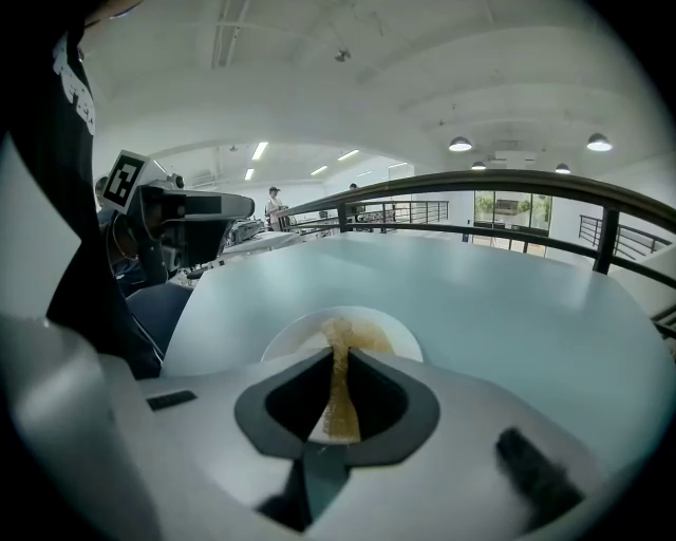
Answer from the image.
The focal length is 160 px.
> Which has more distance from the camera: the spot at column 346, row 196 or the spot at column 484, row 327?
The spot at column 346, row 196
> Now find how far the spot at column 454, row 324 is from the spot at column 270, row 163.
675.0 centimeters
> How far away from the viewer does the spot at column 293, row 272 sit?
43.1 centimeters
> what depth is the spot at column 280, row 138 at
199.9 centimeters
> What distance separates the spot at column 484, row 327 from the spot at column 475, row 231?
59.6 centimeters
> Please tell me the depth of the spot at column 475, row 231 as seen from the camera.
54.4 centimeters
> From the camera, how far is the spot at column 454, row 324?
17.0 centimeters
